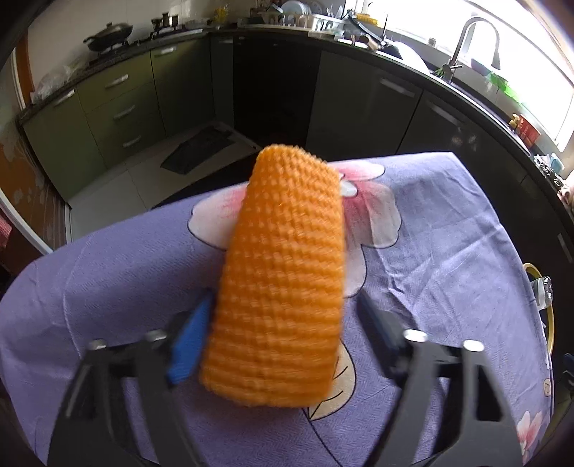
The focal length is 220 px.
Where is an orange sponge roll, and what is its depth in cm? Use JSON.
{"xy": [272, 346], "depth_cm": 8.5}
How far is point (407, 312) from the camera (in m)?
0.134
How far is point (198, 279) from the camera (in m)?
0.125
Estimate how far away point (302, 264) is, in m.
0.098
